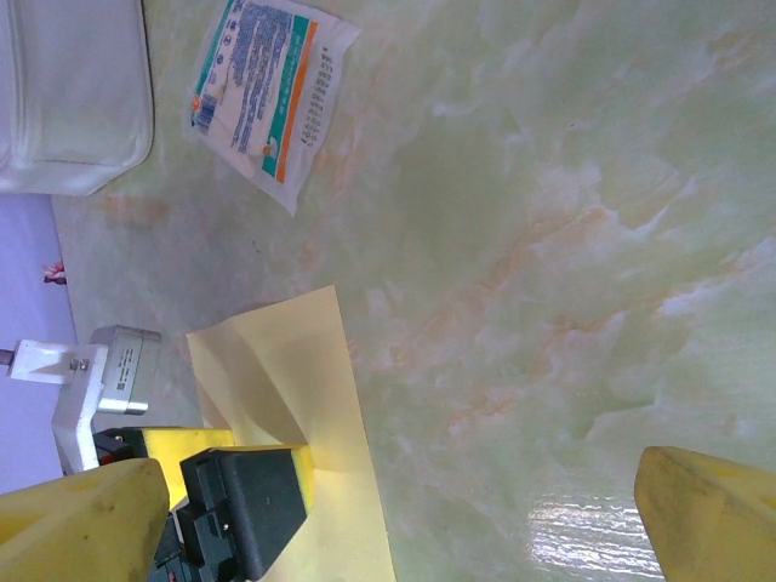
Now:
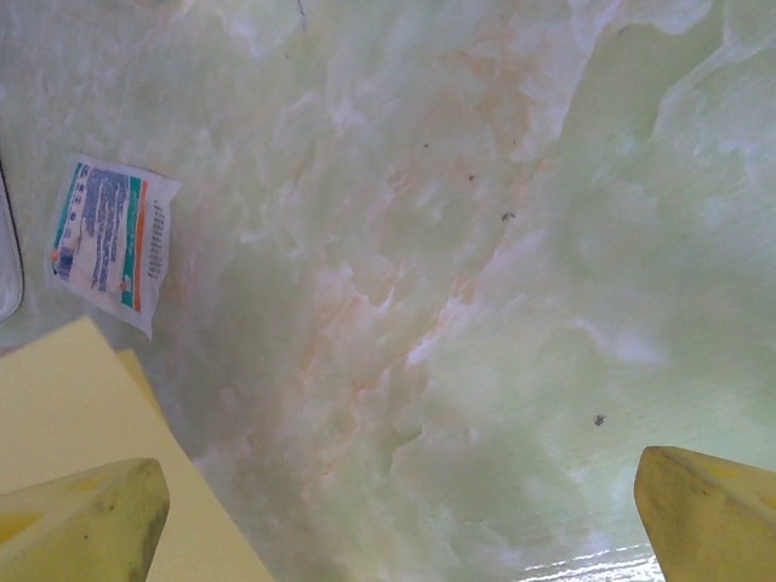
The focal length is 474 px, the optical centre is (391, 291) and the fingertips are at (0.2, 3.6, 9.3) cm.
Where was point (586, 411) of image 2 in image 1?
out of view
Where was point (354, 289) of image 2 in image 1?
[598, 199]
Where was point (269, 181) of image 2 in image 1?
[495, 35]
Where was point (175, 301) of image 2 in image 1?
[327, 177]
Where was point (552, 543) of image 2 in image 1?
out of view
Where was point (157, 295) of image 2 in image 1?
[308, 166]
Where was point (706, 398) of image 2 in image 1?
out of view
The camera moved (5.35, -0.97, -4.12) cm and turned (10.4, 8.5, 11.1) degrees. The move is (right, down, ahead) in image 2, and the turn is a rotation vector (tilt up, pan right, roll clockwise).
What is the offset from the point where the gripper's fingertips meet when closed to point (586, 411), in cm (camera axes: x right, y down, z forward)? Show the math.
In image 1: out of view, so can't triangulate
Depth by eye ≈ 15.1 cm
Right of the camera = (x − centre x) × depth ÷ focal length = (586 − 391) × 15.1 ÷ 474 = 6.2 cm
Down from the camera = (y − centre y) × depth ÷ focal length = (411 − 291) × 15.1 ÷ 474 = 3.8 cm
From the fingertips = (right, down, depth) − fingertips = (6.2, 3.8, 15.1) − (0.2, 3.6, 9.3) = (6.0, 0.2, 5.8) cm
If I closed now, would that point be between the fingertips? no
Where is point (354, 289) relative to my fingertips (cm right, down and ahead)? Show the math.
In image 1: (598, 199)
Lens distortion: small
With the camera's turn undone = (598, 199) rotated by (-10.4, -8.5, -11.1) degrees = (504, 259)
Parallax in x = 504 − 354 = 150 px
Pixels from centre = 504 − 391 = 113 px
Depth = (focal length × move right − pixels from centre × move ahead) ÷ parallax = (474 × 5.35 − 113 × (-4.12)) ÷ 150 = (2535.9 − (-465.56)) ÷ 150 = 3001.46 ÷ 150 = 20.0 cm
Right of the camera = (x − centre x) × depth ÷ focal length = (354 − 391) × 20.0 ÷ 474 = -1.6 cm
Down from the camera = (y − centre y) × depth ÷ focal length = (289 − 291) × 20.0 ÷ 474 = -0.1 cm
From the fingertips = (right, down, depth) − fingertips = (-1.6, -0.1, 20.0) − (0.2, 3.6, 9.3) = (-1.8, -3.7, 10.7) cm
If I closed now, would that point be between the fingertips? no
